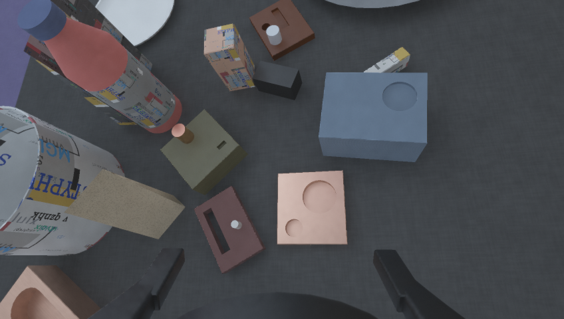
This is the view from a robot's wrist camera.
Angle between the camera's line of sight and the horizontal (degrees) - 68°
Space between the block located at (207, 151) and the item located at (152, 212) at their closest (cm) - 2.5 centimeters
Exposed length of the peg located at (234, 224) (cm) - 1.0 centimeters
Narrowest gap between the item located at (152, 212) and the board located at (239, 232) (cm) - 1.6 centimeters
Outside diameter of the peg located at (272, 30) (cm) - 1.5 centimeters
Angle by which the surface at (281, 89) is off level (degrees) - 90°
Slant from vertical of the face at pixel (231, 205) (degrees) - 90°
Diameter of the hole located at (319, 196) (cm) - 3.3 centimeters
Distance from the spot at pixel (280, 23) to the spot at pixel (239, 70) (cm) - 9.8 centimeters
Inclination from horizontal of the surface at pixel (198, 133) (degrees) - 0°
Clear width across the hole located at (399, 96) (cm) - 2.9 centimeters
